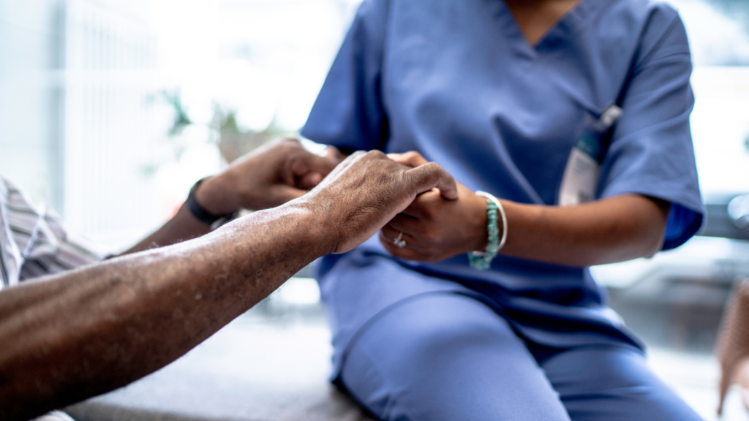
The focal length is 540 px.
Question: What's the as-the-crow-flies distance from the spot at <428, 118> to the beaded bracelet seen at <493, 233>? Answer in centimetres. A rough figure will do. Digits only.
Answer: 16

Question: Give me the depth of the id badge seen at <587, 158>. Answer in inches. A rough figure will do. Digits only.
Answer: 24

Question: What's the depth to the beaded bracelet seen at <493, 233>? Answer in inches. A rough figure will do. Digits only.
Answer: 20

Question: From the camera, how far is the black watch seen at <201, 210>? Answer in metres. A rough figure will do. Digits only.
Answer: 0.58

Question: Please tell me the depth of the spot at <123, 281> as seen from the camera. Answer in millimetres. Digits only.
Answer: 302

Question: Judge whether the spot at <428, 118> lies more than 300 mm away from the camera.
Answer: yes

